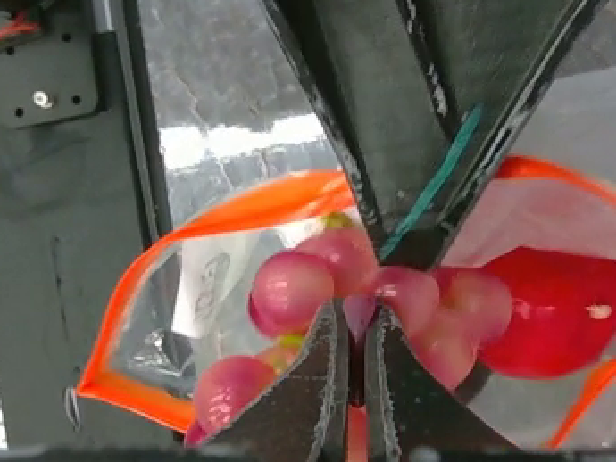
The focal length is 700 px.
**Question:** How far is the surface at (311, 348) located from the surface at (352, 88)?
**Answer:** About 5.0 centimeters, straight-line.

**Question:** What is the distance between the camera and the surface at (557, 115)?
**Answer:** Somewhere near 38.7 centimeters.

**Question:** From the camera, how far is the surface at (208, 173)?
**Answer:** It's roughly 43.6 centimeters from the lens.

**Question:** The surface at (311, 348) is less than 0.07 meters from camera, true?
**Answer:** no

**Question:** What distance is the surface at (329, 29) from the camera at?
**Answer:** It's roughly 12.8 centimeters from the lens.

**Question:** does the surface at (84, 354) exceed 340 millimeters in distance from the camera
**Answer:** yes

